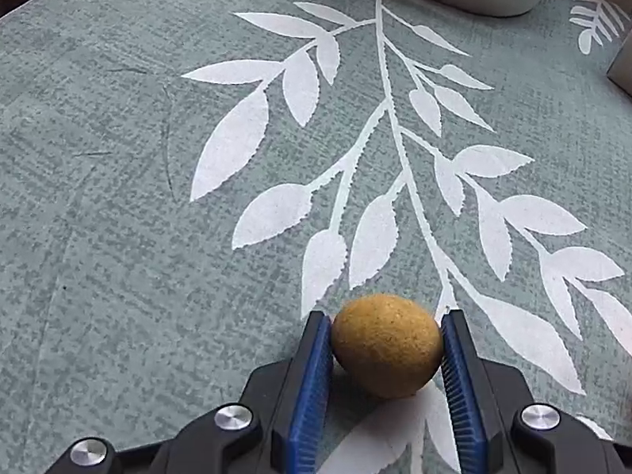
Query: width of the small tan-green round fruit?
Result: ~27 mm
